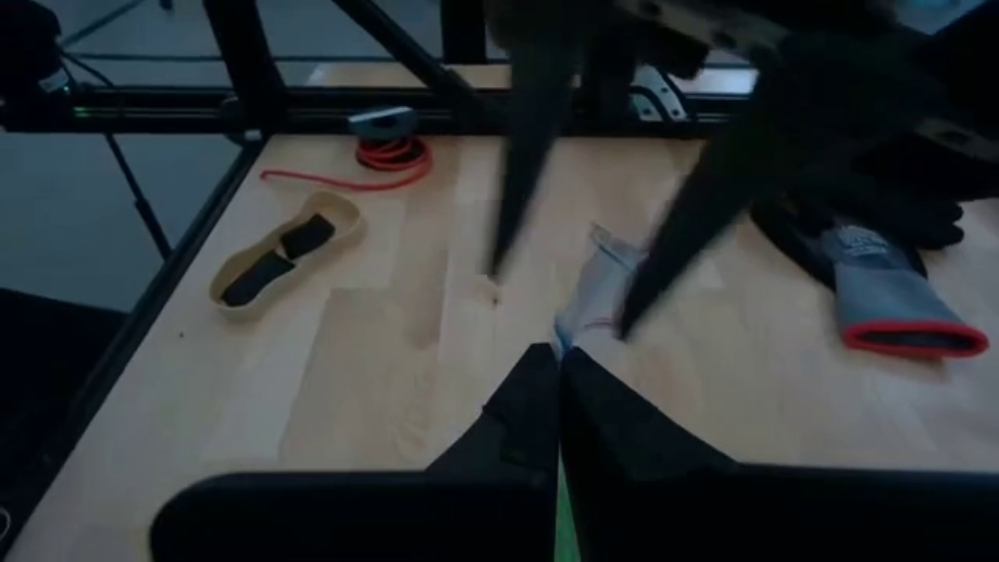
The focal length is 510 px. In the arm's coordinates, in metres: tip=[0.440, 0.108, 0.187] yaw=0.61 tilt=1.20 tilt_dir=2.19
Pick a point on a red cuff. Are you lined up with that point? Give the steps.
Red cuff: at (874, 297)
Going straight down, the gripper lands: below the picture
Gap right in the picture ≈ 0.254 m
Gap up in the picture ≈ 0.194 m
Picture right, in the arm's axes = (cos(yaw), sin(yaw)) = (cos(0.61), sin(0.61)) = (0.820, 0.573)
Picture up, in the arm's axes = (-sin(yaw), cos(yaw)) = (-0.573, 0.820)
Move = gap right * picture right + gap up * picture up = 0.254 * (0.820, 0.573) + 0.194 * (-0.573, 0.820) = (0.097, 0.305) m
Target = tip + move = (0.440, 0.108) + (0.097, 0.305) = (0.537, 0.413) m
Distance to move = sqrt(0.097^2 + 0.305^2) = 0.320 m
Lined up (within 0.02 m)? 0.320 >= 0.02, so no
